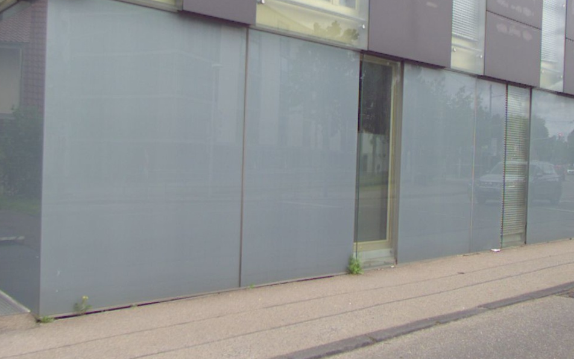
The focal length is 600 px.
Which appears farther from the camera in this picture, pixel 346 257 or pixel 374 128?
pixel 374 128

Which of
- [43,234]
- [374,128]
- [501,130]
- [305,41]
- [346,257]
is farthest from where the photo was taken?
[501,130]

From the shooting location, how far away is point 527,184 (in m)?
11.9

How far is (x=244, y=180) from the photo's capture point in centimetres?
708

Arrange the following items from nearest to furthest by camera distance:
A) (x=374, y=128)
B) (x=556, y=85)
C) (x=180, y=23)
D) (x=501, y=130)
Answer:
(x=180, y=23) < (x=374, y=128) < (x=501, y=130) < (x=556, y=85)

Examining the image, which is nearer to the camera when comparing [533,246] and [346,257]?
[346,257]

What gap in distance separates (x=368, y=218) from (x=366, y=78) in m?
1.93

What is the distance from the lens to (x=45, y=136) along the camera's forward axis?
541 cm

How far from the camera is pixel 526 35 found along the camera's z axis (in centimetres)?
1118

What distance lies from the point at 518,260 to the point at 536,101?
3.71m

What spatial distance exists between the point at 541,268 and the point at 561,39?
5531mm

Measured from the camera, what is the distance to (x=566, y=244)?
11.4 metres

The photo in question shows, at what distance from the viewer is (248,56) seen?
7.06 m

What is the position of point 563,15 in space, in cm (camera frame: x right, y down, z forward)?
(552, -317, 1228)

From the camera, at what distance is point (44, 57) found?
547 centimetres

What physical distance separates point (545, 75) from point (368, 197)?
19.0ft

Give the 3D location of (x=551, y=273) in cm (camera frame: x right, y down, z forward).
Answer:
(370, 125, 870)

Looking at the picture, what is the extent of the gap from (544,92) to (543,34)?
1.15 m

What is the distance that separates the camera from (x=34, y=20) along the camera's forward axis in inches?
224

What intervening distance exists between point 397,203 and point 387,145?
2.80 ft

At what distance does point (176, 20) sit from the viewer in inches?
250

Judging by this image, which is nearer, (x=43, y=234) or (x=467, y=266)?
(x=43, y=234)

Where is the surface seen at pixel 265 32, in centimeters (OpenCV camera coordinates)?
(-27, -170, 716)
